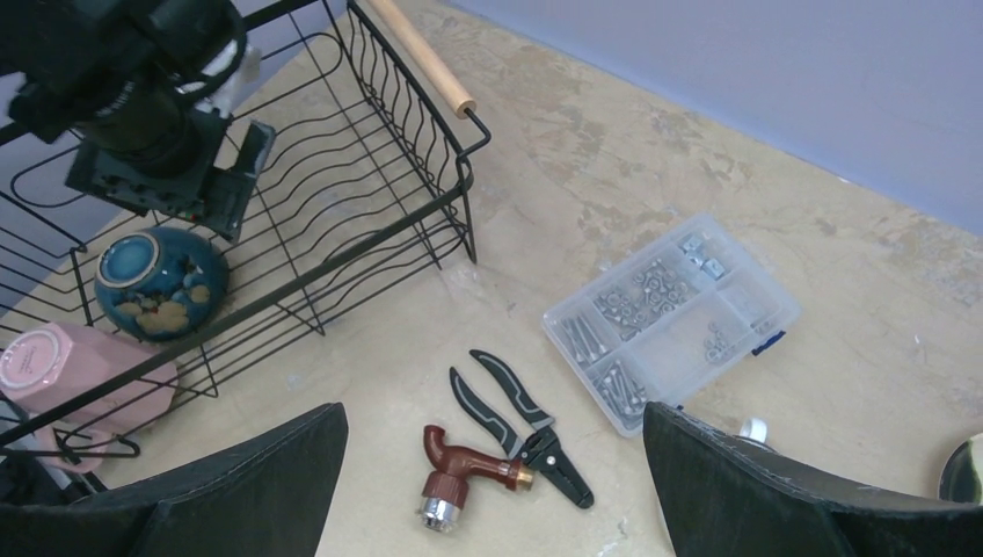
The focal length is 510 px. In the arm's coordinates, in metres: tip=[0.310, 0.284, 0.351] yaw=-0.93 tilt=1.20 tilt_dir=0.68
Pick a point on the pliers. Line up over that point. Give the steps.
Pliers: at (540, 453)
Spot straight below the gripper: (530, 495)
Error right in the picture ~ 0.011 m
Error up in the picture ~ 0.035 m
Picture right, in the arm's axes = (cos(yaw), sin(yaw)) = (cos(-0.93), sin(-0.93)) = (0.598, -0.802)
Picture up, in the arm's axes = (-sin(yaw), cos(yaw)) = (0.802, 0.598)
Move = error right * picture right + error up * picture up = 0.011 * (0.598, -0.802) + 0.035 * (0.802, 0.598) = (0.035, 0.012) m
New position = tip + move = (0.310, 0.284) + (0.035, 0.012) = (0.345, 0.296) m
Distance to move = sqrt(0.035**2 + 0.012**2) = 0.037 m
Already lined up (within 0.02 m)? 0.037 >= 0.02, so no
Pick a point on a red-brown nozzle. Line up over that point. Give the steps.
Red-brown nozzle: at (459, 463)
Spot straight below the gripper: (530, 495)
Error right in the picture ~ -0.060 m
Error up in the picture ~ 0.025 m
Picture right, in the arm's axes = (cos(yaw), sin(yaw)) = (cos(-0.93), sin(-0.93)) = (0.598, -0.802)
Picture up, in the arm's axes = (-sin(yaw), cos(yaw)) = (0.802, 0.598)
Move = error right * picture right + error up * picture up = -0.060 * (0.598, -0.802) + 0.025 * (0.802, 0.598) = (-0.016, 0.063) m
New position = tip + move = (0.310, 0.284) + (-0.016, 0.063) = (0.294, 0.347) m
Distance to move = sqrt((-0.016)**2 + 0.063**2) = 0.065 m
Already lined up (within 0.02 m)? 0.065 >= 0.02, so no
